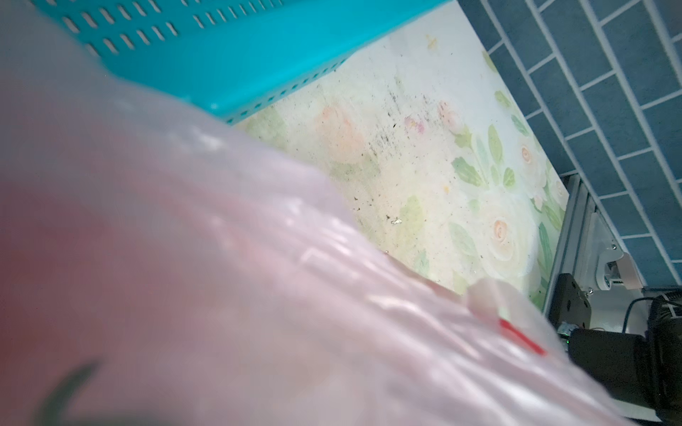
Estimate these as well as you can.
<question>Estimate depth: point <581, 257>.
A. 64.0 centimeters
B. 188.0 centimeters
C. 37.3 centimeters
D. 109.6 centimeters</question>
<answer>C</answer>
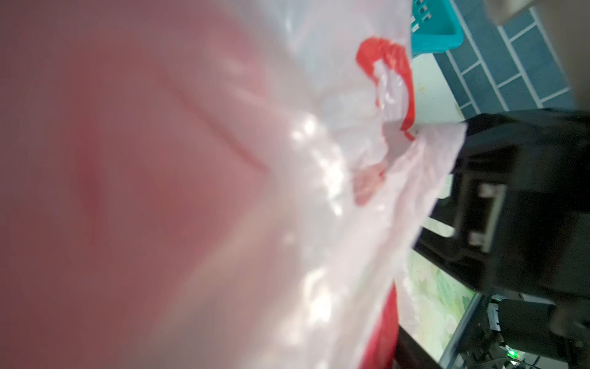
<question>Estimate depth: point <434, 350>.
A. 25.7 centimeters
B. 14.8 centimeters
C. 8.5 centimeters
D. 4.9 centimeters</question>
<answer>A</answer>
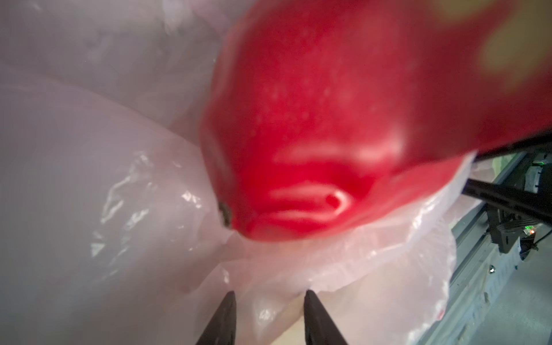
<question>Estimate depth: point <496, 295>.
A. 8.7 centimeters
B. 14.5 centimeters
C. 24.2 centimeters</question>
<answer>C</answer>
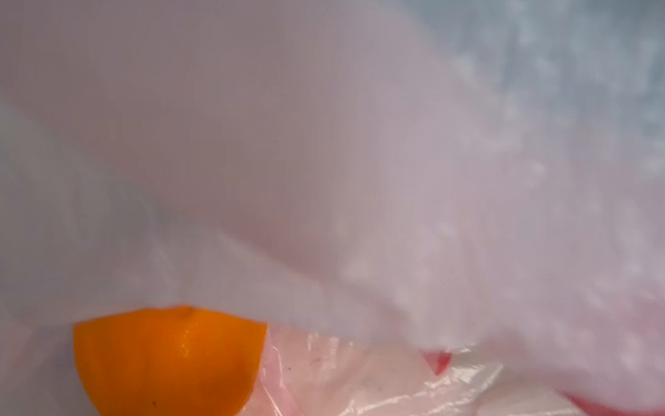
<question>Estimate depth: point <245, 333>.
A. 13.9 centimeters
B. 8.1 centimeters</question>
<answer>A</answer>
